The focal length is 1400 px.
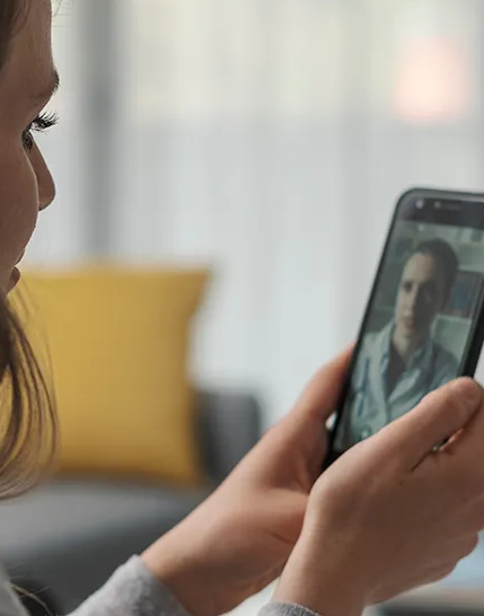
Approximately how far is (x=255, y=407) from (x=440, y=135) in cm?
106

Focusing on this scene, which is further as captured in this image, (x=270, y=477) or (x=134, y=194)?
(x=134, y=194)

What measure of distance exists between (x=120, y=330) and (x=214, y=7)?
118 cm

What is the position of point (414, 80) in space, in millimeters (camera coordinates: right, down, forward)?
(444, -586, 3624)

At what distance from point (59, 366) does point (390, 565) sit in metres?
2.17

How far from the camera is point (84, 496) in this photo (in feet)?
8.86

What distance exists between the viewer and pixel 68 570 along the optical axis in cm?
241

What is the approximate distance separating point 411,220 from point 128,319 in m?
1.96

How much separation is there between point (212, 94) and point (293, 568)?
3077mm

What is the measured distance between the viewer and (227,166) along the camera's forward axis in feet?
12.1

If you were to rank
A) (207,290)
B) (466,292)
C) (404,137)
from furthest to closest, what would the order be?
(404,137) > (207,290) > (466,292)

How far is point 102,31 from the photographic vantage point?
3.80 meters

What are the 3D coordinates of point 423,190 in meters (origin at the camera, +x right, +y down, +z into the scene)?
(0.12, -0.08, 0.97)

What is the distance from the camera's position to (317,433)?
948 millimetres

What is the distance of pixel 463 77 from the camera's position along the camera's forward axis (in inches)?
142

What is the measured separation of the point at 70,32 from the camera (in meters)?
3.79

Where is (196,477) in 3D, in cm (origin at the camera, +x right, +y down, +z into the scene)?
(-9, 35, 289)

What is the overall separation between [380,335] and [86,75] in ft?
9.81

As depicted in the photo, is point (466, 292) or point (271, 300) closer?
point (466, 292)

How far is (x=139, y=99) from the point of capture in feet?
12.4

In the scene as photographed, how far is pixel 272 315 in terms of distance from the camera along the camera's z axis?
3.69 meters

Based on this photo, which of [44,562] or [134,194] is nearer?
[44,562]

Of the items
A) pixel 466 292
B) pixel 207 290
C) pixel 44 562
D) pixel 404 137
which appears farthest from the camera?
pixel 404 137
